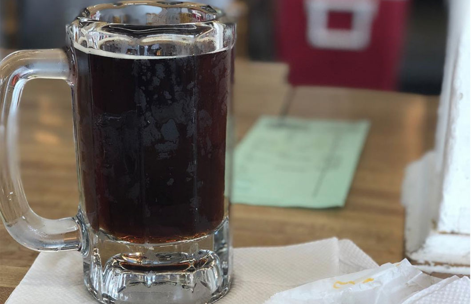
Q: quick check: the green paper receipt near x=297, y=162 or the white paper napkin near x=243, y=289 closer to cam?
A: The white paper napkin
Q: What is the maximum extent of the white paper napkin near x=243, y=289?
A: 208 mm
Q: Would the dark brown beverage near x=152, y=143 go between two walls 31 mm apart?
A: No
